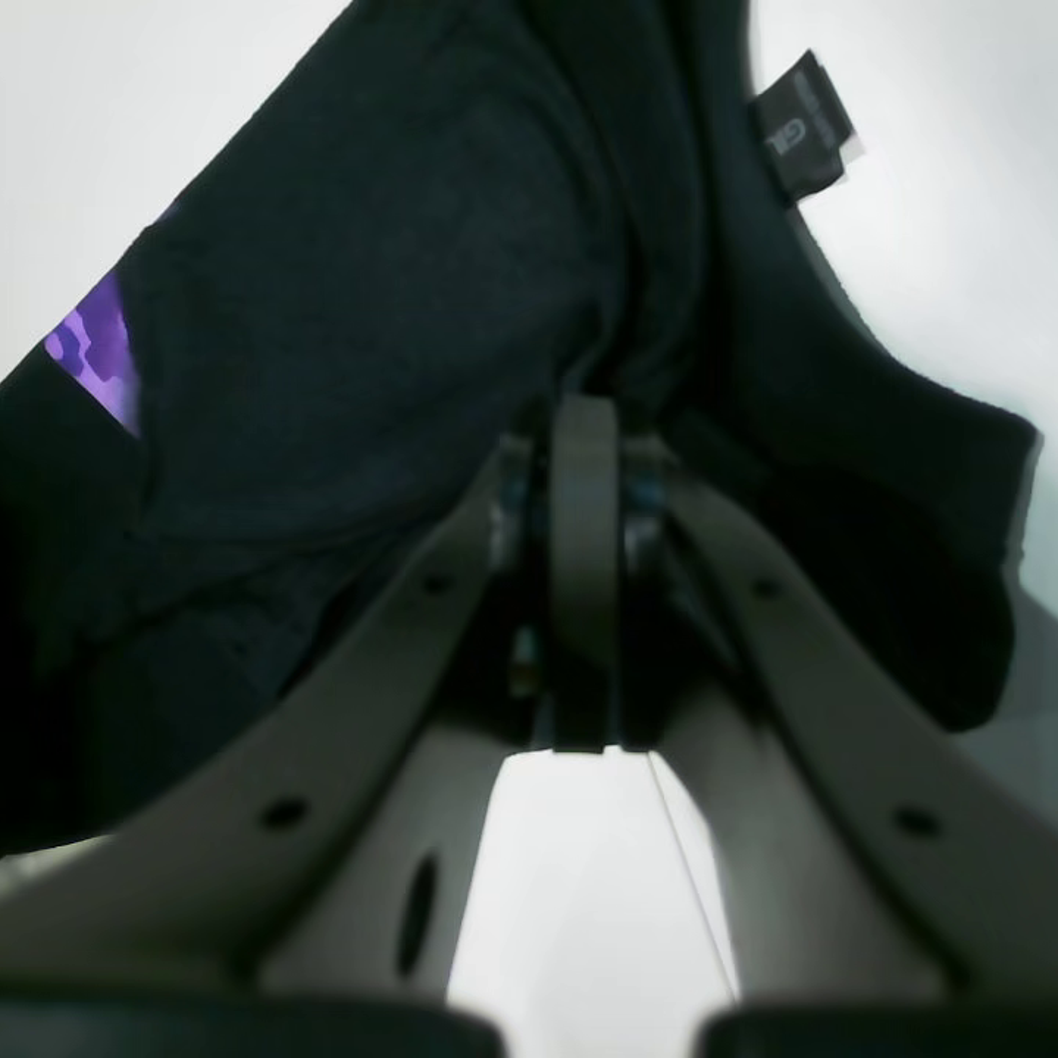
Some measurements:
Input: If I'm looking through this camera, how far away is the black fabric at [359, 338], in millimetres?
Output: 228 mm
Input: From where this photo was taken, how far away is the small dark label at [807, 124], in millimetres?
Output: 174 mm
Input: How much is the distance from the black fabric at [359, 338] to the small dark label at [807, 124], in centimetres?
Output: 13.0 cm
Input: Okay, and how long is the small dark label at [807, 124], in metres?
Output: 0.026 m
